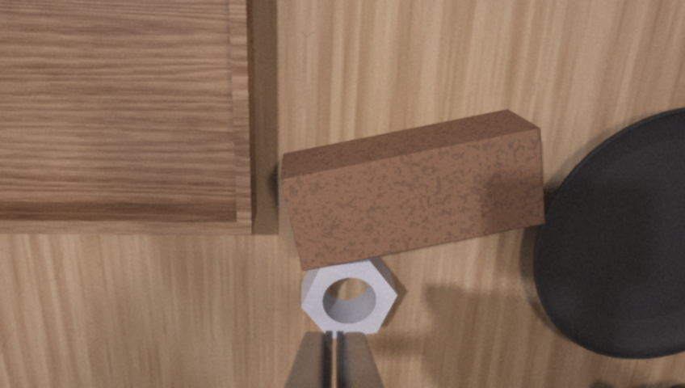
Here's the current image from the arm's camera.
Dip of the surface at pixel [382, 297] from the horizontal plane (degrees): 0
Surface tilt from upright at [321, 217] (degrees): 90
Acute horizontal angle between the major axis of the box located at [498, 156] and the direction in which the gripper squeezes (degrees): 11
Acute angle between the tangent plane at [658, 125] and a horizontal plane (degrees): 23
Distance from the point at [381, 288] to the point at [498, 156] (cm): 8.0
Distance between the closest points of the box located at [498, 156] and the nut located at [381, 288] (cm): 0.8
